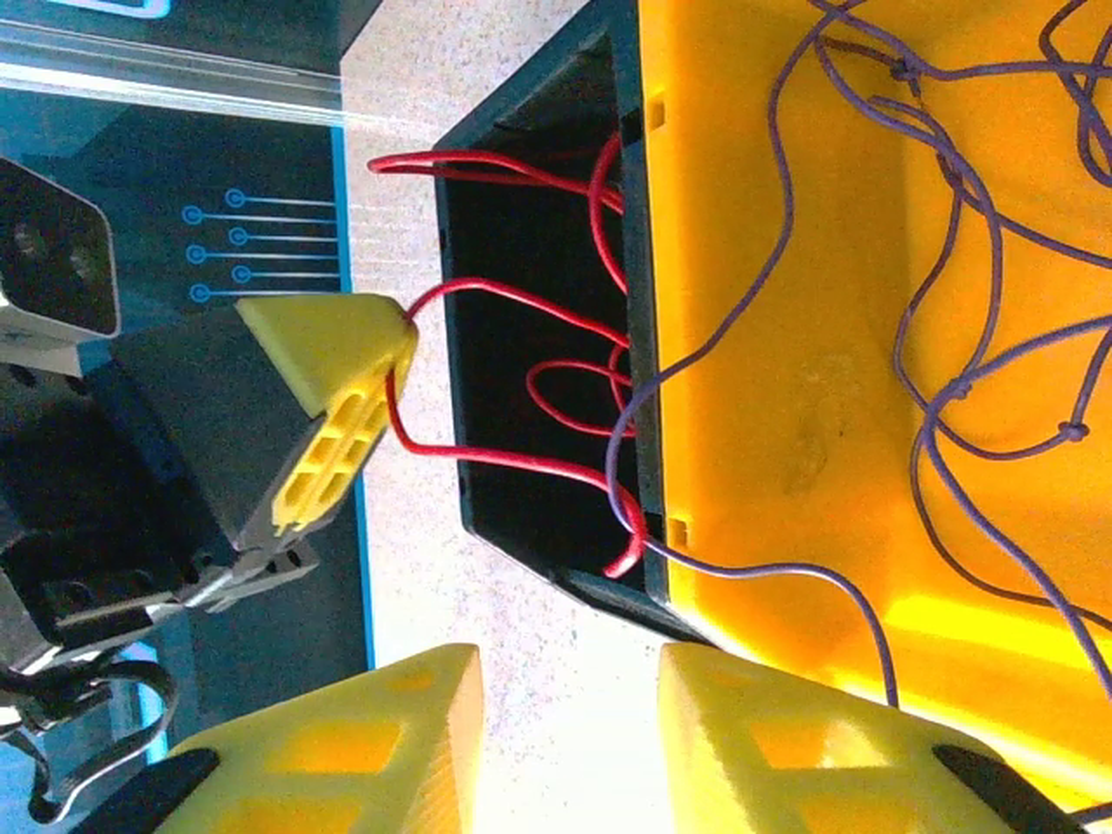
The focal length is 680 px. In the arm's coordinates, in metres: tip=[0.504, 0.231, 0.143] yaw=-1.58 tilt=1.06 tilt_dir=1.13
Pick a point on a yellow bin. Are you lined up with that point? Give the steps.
Yellow bin: at (781, 348)
Spot straight below the gripper: (1024, 543)
Offset right in the picture: about -0.031 m
Offset up in the picture: about 0.046 m
Picture right, in the arm's axes = (cos(yaw), sin(yaw)) = (cos(-1.58), sin(-1.58)) = (-0.009, -1.000)
Picture up, in the arm's axes = (-sin(yaw), cos(yaw)) = (1.000, -0.009)
Move = offset right * picture right + offset up * picture up = -0.031 * (-0.009, -1.000) + 0.046 * (1.000, -0.009) = (0.046, 0.031) m
Goal = tip + move = (0.504, 0.231) + (0.046, 0.031) = (0.550, 0.262) m
Distance to move = sqrt(0.046^2 + 0.031^2) = 0.055 m
Lined up (within 0.02 m)? 0.055 >= 0.02, so no
